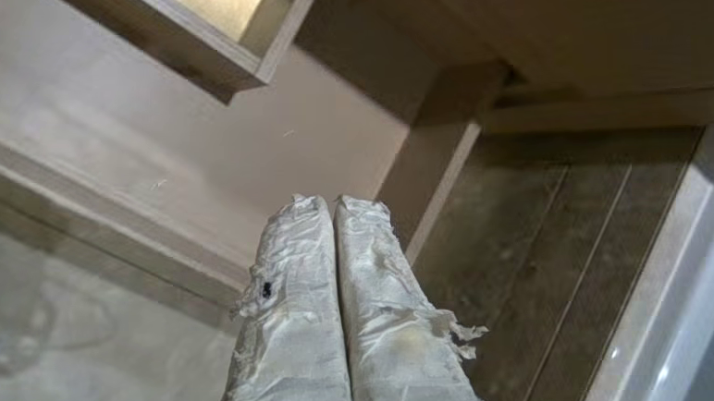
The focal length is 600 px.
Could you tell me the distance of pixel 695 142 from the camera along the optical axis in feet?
2.077

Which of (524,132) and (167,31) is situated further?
(524,132)

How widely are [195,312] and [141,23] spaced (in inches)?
21.01

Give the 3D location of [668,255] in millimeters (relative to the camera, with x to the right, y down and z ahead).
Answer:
(300, 56, 615)

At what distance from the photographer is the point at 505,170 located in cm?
81.3

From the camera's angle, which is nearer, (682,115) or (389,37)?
(682,115)

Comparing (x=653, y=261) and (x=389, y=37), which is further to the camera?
(x=389, y=37)

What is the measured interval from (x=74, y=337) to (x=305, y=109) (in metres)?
0.496

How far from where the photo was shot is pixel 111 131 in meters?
0.635

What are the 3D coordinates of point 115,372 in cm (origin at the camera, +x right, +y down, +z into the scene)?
(-38.9, 27.6, 88.9)

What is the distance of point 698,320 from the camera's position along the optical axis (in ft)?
1.984

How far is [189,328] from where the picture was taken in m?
0.958

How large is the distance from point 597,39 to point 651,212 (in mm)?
185

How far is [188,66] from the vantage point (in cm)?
64.8

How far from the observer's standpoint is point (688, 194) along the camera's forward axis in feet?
2.044

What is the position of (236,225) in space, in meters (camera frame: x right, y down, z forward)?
(-0.153, 0.032, 0.728)

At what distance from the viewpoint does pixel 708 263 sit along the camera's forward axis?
0.607m

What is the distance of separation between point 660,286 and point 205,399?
0.714m

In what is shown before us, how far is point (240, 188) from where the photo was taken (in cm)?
72.8

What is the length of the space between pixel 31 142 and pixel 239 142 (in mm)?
236

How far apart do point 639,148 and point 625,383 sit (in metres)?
0.250
